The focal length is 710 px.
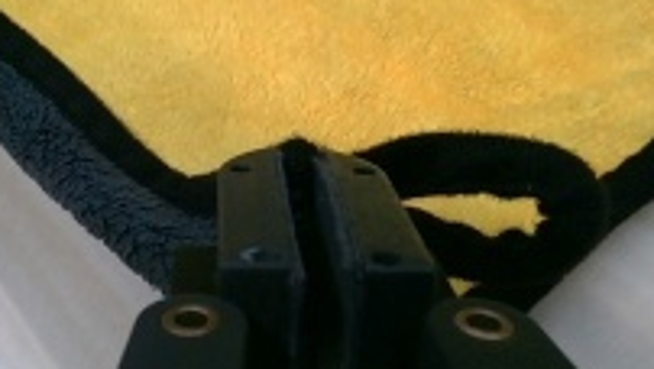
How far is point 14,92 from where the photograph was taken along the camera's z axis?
16.9 cm

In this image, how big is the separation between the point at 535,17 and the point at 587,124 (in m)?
0.037

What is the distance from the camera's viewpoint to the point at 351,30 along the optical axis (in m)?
0.203

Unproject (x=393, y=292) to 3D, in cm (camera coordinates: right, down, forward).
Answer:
(0.6, 1.1, 7.4)

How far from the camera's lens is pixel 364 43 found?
201 mm

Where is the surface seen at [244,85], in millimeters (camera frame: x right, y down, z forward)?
(-23, -27, 193)

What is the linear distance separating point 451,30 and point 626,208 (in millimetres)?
66

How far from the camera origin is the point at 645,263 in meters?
0.171

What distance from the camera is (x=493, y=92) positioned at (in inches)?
7.54

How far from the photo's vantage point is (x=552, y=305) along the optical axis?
0.538 ft

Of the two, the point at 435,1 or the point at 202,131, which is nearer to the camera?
the point at 202,131

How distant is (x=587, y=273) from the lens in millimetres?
169

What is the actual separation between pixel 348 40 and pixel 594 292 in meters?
0.091

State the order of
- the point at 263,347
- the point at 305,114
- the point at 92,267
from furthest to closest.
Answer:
the point at 305,114
the point at 92,267
the point at 263,347

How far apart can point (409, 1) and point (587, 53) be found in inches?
1.97

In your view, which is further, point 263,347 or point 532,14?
point 532,14

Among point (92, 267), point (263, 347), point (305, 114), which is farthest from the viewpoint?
point (305, 114)

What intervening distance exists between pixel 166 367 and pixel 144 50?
0.154m

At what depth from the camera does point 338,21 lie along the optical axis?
0.206 meters

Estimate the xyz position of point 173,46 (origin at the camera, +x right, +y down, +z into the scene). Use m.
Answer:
(-0.045, -0.040, 0.200)

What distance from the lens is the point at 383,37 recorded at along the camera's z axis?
202mm
